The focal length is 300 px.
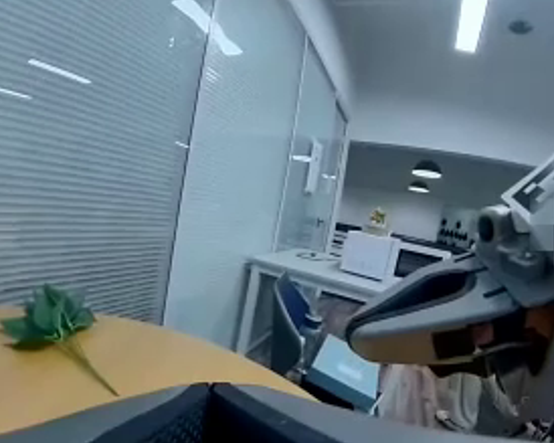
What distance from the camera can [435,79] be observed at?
4.239 meters

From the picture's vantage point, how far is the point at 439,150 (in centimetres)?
435.7

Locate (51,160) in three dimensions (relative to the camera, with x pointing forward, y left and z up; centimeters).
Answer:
(67.5, 60.0, 17.7)

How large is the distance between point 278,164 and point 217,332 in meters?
1.238

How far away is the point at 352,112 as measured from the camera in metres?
4.585

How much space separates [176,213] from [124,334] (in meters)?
0.709

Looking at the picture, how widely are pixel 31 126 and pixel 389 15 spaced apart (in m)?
4.351

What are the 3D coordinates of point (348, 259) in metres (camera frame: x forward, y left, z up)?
(2.012, -0.472, -0.247)

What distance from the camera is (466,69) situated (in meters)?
4.079

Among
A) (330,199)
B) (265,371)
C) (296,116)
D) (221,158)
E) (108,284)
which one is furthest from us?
(330,199)

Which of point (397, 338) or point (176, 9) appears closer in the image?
point (397, 338)

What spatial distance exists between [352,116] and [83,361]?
481.7cm

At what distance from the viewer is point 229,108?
1513 millimetres

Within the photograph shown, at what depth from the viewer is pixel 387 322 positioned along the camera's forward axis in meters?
0.192

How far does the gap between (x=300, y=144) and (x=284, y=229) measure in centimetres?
73.9

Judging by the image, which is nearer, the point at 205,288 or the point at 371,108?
the point at 205,288

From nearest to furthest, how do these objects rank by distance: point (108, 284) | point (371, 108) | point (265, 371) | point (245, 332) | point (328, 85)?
point (265, 371) < point (108, 284) < point (245, 332) < point (328, 85) < point (371, 108)

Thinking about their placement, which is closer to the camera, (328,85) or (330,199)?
(328,85)

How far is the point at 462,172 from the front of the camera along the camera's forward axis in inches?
195.29

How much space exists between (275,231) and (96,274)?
5.370 ft

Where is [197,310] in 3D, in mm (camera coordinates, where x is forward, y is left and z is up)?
(1485, 401, -461)

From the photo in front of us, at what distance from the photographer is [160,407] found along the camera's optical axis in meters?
0.080

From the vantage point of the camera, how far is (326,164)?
3572 millimetres
